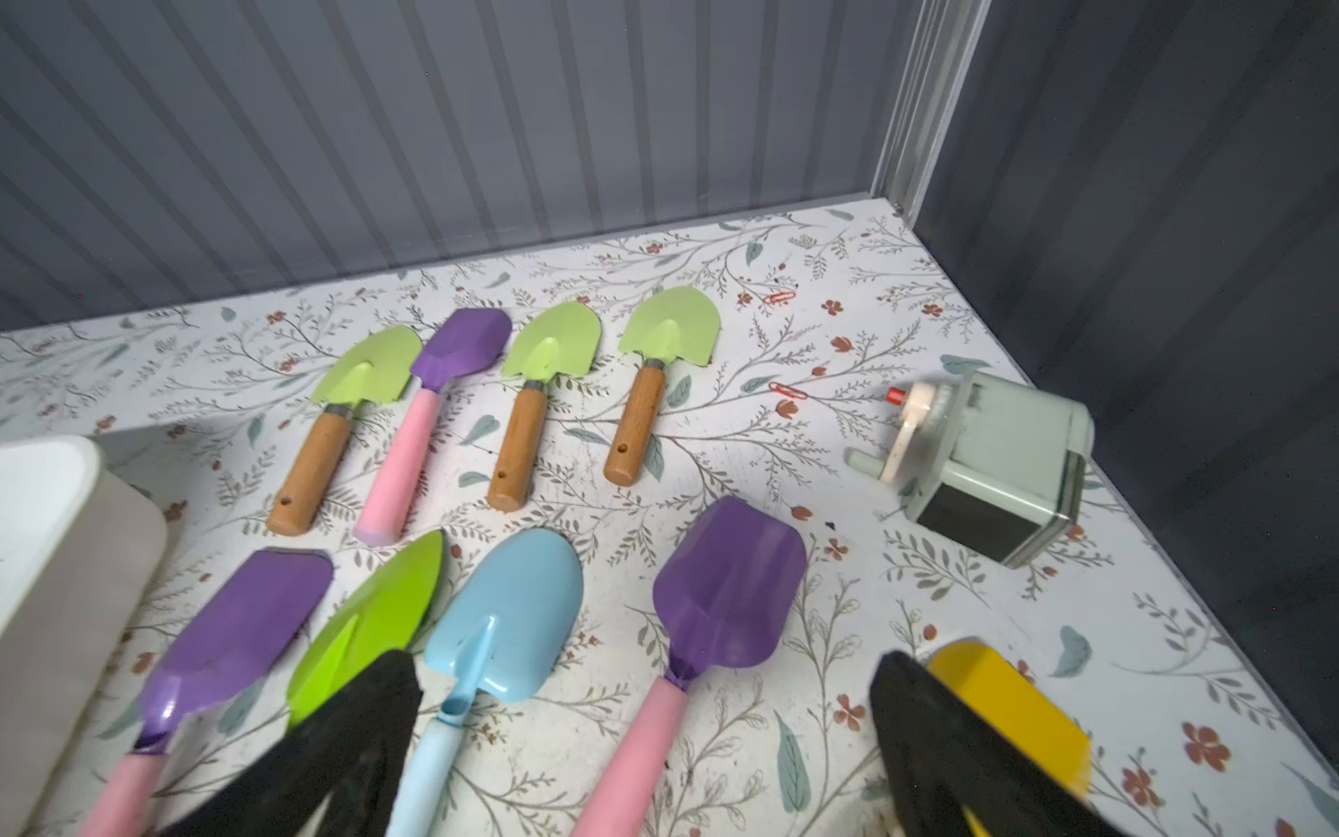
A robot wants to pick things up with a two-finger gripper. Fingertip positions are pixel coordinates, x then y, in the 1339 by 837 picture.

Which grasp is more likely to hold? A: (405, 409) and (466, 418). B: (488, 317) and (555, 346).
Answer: A

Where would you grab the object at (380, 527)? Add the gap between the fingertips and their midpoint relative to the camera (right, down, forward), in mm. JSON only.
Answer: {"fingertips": [[403, 396], [471, 436]], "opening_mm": 75, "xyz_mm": [-157, 3, 349]}

